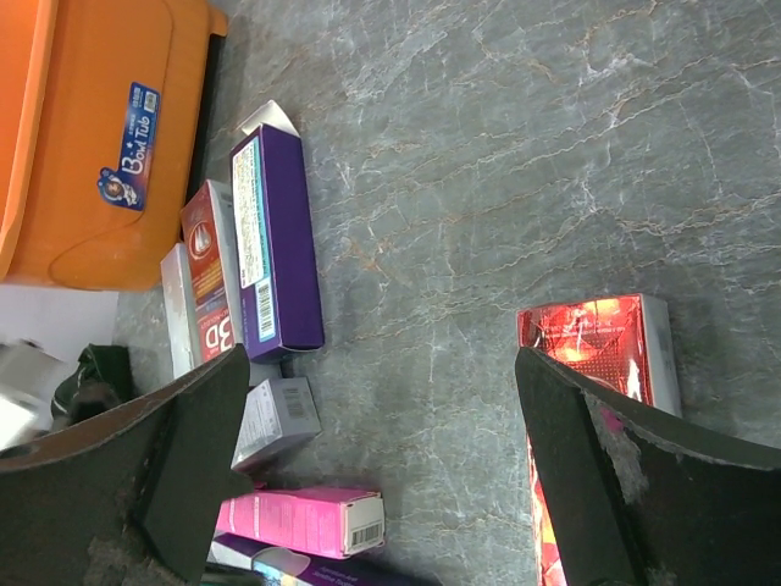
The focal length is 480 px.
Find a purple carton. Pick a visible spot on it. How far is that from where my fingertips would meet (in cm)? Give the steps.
Where the fingertips would meet: at (382, 361), depth ≈ 14.9 cm
Purple carton: at (277, 267), depth ≈ 35.2 cm
Ahead = object depth − fingertip depth = 35.2 − 14.9 = 20.3 cm
Right of the fingertips ≈ -8.0 cm
Down from the fingertips ≈ -4.0 cm
Straight-line distance = √(ahead² + right² + down²) = √(20.3² + (-8.0)² + (-4.0)²) = 22.2 cm
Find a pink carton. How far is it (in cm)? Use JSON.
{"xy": [326, 521], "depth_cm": 28.6}
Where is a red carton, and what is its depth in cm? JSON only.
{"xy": [614, 341], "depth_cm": 18.8}
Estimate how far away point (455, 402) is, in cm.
28.1
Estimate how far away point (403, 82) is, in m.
0.340
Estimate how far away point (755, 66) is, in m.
0.203
